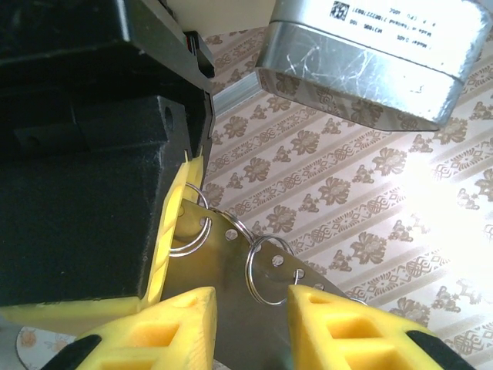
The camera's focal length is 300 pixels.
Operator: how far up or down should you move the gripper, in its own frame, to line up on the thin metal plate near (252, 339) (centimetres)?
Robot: 2.5 cm down
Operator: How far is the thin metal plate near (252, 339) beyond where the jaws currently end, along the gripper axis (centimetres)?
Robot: 0.5 cm
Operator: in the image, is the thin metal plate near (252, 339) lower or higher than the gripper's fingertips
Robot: lower
